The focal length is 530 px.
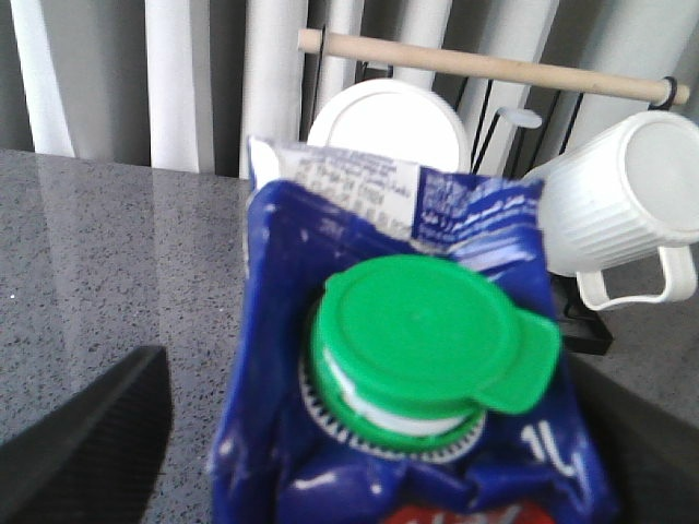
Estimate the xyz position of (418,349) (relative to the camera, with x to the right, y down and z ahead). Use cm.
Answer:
(1.0, 1.6, 7.7)

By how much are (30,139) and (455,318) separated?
1.833ft

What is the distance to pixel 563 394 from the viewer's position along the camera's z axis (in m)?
0.08

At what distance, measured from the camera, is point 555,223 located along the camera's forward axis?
323 mm

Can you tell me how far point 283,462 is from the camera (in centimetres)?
7.3

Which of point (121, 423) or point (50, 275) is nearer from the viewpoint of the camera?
point (121, 423)

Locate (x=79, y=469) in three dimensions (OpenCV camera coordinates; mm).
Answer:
(-35, 30, 69)

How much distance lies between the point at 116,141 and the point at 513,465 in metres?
0.52

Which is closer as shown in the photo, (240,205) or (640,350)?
(640,350)

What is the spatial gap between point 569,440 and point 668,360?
0.38 m

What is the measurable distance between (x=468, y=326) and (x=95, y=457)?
0.06m

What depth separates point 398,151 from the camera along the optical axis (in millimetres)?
273

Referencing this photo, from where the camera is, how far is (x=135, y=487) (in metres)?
0.09

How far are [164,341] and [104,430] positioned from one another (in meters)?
0.27

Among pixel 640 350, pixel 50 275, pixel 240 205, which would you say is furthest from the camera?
pixel 240 205

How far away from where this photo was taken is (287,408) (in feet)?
0.25

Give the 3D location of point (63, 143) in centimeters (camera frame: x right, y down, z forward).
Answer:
(-26.2, -8.6, 49.4)

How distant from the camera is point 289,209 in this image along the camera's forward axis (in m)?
0.10

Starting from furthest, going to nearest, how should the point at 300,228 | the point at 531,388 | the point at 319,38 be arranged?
1. the point at 319,38
2. the point at 300,228
3. the point at 531,388

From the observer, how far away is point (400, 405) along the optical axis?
2.82 inches

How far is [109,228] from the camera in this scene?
16.44 inches

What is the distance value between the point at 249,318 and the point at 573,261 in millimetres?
294

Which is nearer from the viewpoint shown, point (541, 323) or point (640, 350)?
point (541, 323)
